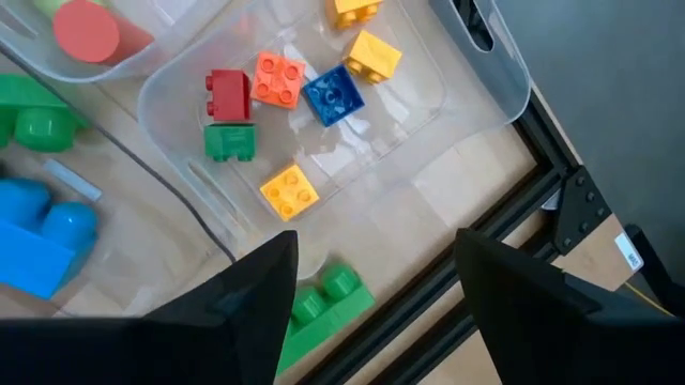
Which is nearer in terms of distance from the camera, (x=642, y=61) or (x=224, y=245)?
(x=224, y=245)

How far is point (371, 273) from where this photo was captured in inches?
12.03

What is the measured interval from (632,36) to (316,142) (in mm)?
1508

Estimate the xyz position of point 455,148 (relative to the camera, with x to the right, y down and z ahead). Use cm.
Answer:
(9.5, -3.8, 29.3)

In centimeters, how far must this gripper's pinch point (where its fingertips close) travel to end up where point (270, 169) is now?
17.6

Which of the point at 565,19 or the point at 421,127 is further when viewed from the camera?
the point at 565,19

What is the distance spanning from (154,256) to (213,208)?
59 mm

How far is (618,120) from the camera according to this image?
1.29 metres

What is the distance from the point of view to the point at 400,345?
0.33 meters

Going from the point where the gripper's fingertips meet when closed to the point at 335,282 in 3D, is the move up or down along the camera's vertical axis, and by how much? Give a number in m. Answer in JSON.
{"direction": "down", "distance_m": 0.053}

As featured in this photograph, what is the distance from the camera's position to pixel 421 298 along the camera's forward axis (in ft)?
0.98

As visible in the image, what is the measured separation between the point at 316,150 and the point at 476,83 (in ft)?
0.47

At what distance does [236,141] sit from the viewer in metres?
0.23

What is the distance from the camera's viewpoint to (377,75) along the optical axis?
0.771 ft

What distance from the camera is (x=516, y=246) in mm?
321

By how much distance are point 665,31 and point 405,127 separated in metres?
1.56

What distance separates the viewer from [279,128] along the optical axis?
0.26 meters

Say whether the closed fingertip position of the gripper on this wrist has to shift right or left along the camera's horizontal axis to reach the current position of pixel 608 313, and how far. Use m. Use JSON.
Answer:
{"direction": "right", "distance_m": 0.034}

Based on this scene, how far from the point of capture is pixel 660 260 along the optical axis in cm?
148.6

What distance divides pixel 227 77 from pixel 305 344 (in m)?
0.21

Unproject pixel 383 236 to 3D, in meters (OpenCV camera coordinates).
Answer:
(0.035, 0.038, 0.299)

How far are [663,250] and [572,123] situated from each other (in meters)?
0.78

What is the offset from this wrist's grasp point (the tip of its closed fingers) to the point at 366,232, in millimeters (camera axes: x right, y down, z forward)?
(9, 15, 187)

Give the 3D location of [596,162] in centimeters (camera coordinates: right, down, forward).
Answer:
(97.0, -11.9, 131.1)

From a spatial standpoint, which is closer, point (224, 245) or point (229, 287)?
point (229, 287)

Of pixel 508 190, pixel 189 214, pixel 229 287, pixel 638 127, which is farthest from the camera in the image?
pixel 638 127

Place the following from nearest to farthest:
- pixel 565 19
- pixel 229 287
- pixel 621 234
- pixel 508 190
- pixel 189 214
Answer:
pixel 229 287 < pixel 189 214 < pixel 508 190 < pixel 621 234 < pixel 565 19
